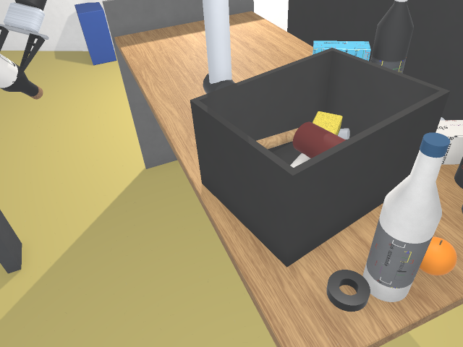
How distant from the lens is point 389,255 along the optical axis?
0.554 m

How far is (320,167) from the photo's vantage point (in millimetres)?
573

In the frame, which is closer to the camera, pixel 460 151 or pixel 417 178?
pixel 417 178

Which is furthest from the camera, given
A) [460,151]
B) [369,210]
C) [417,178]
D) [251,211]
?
[460,151]

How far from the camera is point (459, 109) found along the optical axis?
120.9cm

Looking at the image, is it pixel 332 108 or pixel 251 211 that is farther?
pixel 332 108

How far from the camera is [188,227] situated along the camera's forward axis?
1817 millimetres

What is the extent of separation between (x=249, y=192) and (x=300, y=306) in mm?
214

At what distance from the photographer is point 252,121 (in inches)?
33.53

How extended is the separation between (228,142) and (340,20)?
4.034 feet

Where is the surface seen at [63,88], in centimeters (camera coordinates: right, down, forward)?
(-140.3, -70.9, 309.7)

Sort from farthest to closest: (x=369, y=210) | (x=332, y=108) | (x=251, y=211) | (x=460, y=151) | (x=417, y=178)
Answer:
(x=332, y=108) > (x=460, y=151) > (x=369, y=210) > (x=251, y=211) > (x=417, y=178)

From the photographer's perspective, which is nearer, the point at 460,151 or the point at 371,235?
the point at 371,235

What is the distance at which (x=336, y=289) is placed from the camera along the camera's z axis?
0.619m

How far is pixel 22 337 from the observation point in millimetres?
1424

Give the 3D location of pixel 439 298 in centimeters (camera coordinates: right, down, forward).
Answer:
(34.6, 20.9, 61.7)

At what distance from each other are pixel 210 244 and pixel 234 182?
1056 mm

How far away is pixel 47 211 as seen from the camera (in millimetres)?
1960

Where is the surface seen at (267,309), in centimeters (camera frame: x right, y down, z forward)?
(6.0, 22.6, 62.0)

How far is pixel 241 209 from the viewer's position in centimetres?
74.6

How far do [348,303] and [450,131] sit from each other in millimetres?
499

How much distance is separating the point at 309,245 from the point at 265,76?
1.214 feet

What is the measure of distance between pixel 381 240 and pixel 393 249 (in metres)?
0.020
